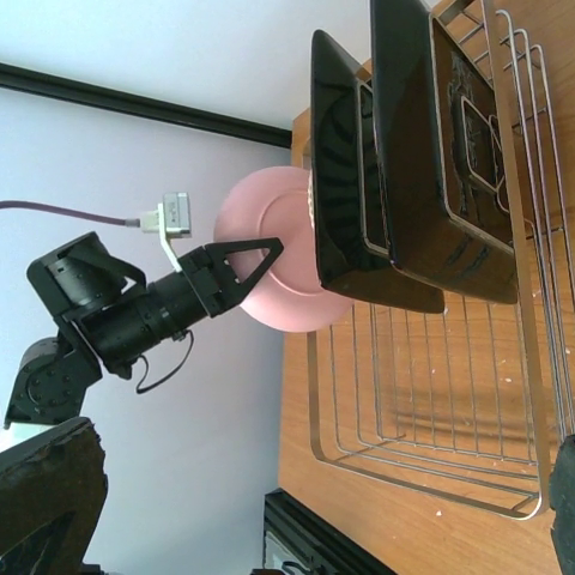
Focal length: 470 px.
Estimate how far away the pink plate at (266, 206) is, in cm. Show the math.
Real size ≈ 18.2 cm
Edges: (251, 174), (303, 331)
Size in the image = √((303 - 251)² + (331 - 174)²) = 165 px
Distance = focal length · real size / size in the image = 470 · 18.2 / 165 = 51.8 cm
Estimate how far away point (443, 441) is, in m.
0.52
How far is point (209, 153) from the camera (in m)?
0.92
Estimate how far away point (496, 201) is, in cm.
34.9
